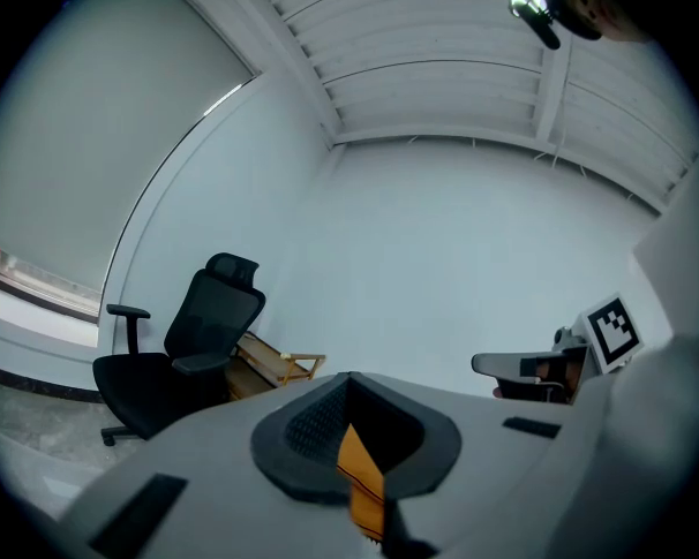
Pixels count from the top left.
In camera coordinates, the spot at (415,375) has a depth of 80.2cm.
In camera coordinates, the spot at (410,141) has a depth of 137.2cm.
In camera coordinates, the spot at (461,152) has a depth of 115.0cm.
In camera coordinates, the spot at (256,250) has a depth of 116.7cm.
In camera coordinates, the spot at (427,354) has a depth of 81.8cm.
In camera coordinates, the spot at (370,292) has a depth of 104.3cm.
